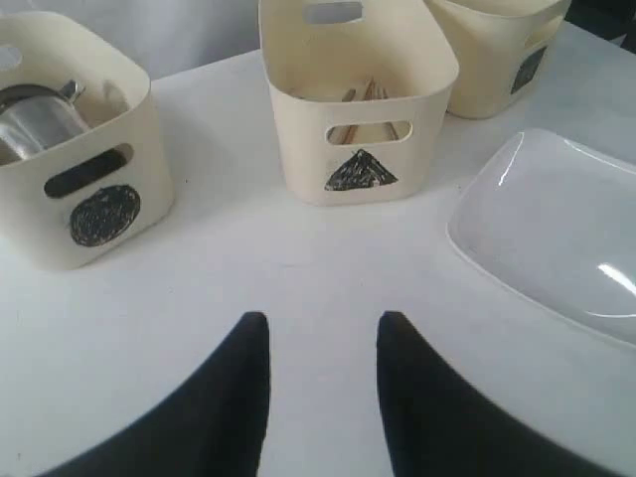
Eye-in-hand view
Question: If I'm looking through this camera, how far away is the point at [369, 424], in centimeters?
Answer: 37.0 centimeters

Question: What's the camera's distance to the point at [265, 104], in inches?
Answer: 26.5 inches

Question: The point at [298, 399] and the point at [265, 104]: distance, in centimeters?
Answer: 41.8 centimeters

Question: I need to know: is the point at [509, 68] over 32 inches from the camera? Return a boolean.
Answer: false

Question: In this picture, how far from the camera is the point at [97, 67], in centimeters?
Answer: 50.6 centimeters

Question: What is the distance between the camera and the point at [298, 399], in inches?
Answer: 15.1 inches

